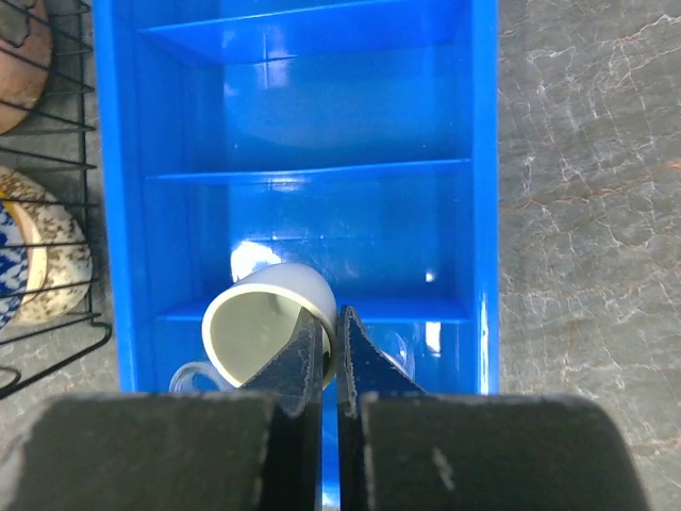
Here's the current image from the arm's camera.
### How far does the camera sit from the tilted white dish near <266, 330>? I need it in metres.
Close to 0.157 meters.

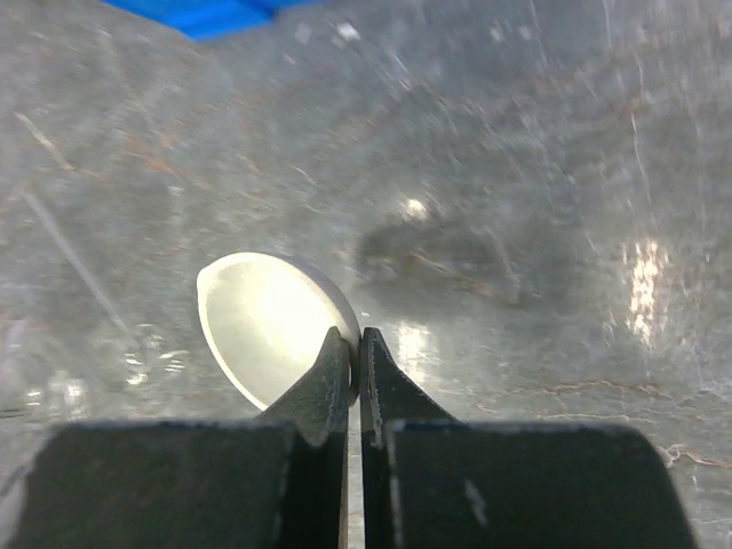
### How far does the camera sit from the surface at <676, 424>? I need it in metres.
Close to 0.165 meters.

